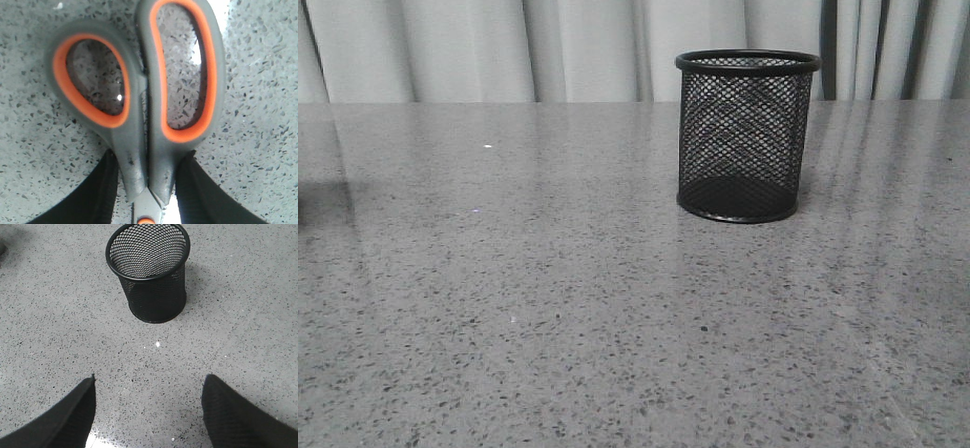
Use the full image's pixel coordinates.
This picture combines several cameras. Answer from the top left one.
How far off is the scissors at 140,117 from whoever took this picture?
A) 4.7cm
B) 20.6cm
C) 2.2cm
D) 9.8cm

D

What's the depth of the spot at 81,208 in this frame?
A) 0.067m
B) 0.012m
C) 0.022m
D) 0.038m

A

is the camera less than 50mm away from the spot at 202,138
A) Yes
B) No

B

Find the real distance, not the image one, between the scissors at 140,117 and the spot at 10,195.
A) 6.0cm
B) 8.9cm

B

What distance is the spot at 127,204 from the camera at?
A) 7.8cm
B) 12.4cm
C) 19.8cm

B

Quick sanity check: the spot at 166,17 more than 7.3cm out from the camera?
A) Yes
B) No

A

